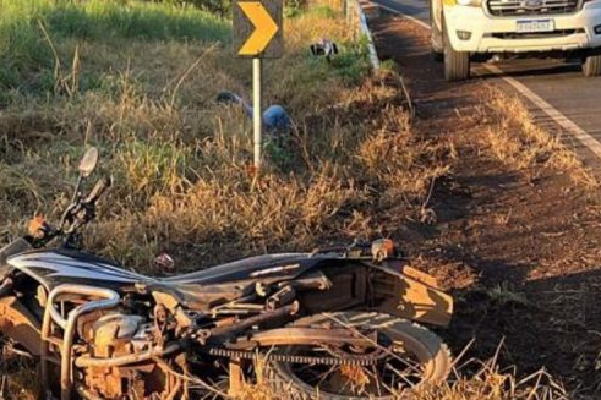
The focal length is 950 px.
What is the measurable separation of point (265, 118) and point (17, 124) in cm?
209

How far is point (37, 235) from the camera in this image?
3.73 m

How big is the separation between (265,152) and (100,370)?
3.86 metres

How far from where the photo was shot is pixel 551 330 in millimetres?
4507

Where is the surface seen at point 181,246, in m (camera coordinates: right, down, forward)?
(-0.67, 0.26, 5.37)

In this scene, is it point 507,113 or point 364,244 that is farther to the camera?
point 507,113

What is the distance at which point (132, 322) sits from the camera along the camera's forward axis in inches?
134

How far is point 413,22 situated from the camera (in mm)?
21566

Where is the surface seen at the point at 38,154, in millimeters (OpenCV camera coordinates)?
(-1977, -343, 7092)

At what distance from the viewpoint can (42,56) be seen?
10823mm

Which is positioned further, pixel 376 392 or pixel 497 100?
pixel 497 100

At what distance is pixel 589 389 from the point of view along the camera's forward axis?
3.91 m

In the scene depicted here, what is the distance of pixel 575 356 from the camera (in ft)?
13.9

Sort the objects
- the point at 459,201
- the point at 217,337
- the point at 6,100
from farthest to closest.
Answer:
the point at 6,100 → the point at 459,201 → the point at 217,337

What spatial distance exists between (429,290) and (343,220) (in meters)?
2.24

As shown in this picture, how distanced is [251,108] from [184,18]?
9.54 m

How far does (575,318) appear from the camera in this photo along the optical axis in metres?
4.65

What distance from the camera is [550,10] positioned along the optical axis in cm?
1132

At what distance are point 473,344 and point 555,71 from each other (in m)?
9.07

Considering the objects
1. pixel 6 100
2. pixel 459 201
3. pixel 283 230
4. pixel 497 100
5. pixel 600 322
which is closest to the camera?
pixel 600 322

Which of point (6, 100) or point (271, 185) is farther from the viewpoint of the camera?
point (6, 100)

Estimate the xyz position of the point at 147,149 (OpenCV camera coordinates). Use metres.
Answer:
(-1.09, -0.36, 6.74)

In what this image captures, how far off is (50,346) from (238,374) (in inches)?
28.3
